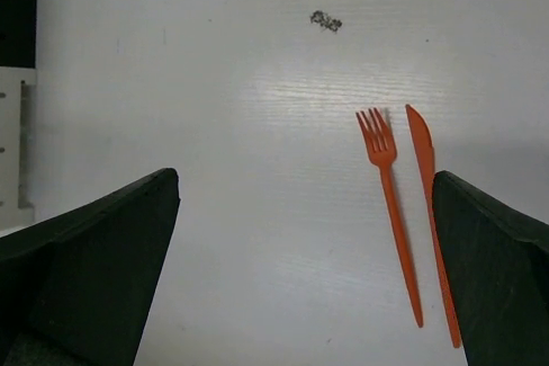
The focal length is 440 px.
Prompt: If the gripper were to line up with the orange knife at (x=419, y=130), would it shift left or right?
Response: right

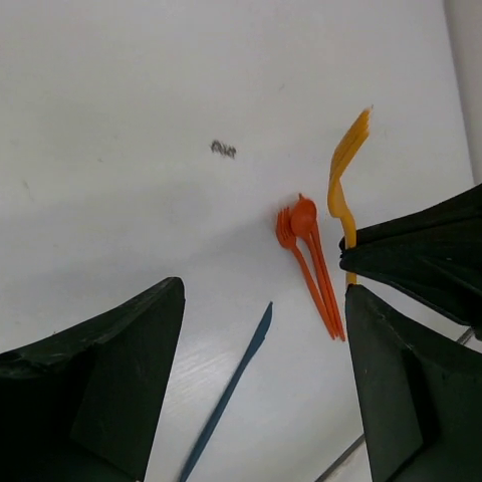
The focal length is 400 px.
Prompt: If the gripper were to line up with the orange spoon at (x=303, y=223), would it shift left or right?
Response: right

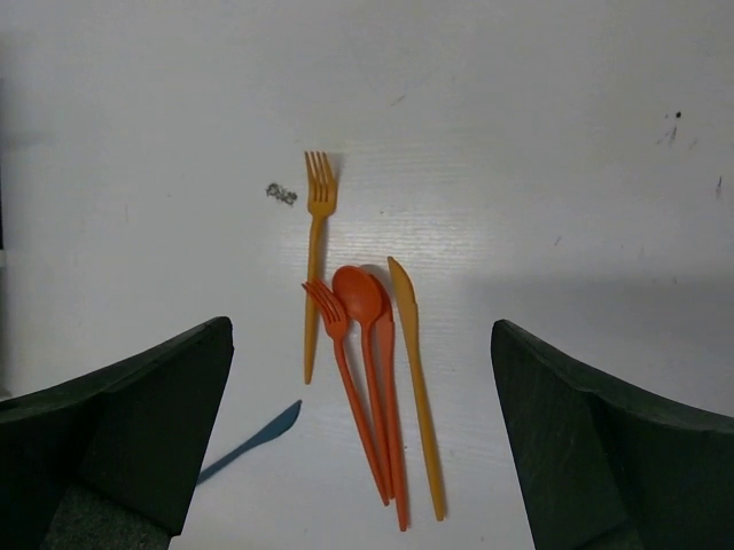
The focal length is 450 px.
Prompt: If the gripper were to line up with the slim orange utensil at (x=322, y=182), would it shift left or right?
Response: left

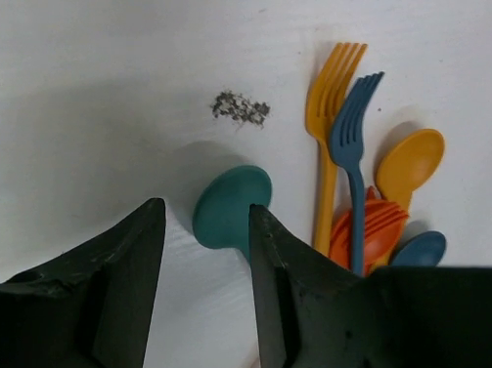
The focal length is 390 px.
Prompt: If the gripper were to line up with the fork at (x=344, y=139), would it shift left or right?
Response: right

